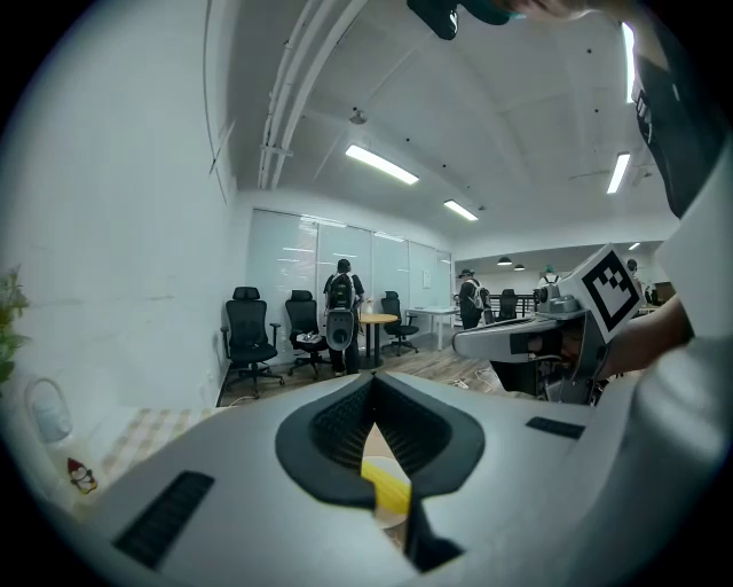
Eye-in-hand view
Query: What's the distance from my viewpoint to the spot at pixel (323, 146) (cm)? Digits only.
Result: 222.0
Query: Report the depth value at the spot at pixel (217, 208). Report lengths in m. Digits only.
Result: 1.300
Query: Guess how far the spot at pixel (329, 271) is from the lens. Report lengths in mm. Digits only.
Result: 2881
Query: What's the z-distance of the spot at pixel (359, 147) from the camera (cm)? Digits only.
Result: 174.9
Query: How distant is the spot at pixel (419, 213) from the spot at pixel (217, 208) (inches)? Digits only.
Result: 160.5
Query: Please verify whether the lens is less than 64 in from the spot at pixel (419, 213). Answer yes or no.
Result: no
